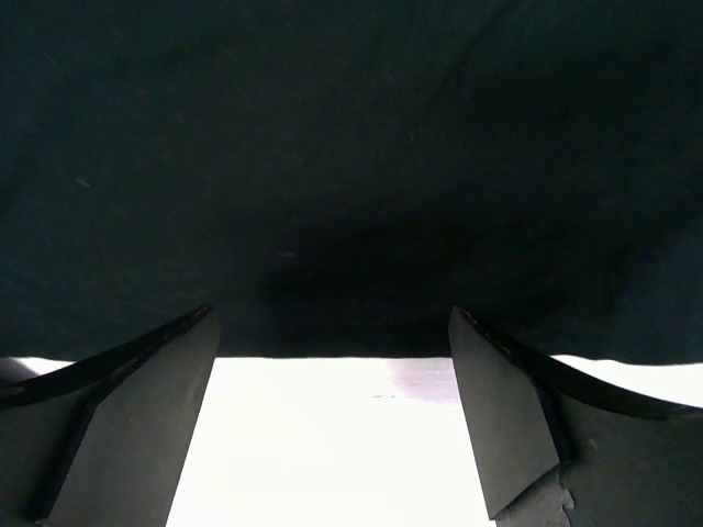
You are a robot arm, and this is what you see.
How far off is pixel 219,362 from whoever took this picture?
8.1 inches.
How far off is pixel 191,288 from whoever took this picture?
7.4 inches.
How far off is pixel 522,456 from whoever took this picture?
3.5 inches.
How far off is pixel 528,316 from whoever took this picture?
6.5 inches.
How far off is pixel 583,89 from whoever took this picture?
5.0 inches.
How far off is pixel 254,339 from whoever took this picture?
7.6 inches.
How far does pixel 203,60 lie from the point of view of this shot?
5.6 inches.
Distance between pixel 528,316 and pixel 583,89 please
3.2 inches.
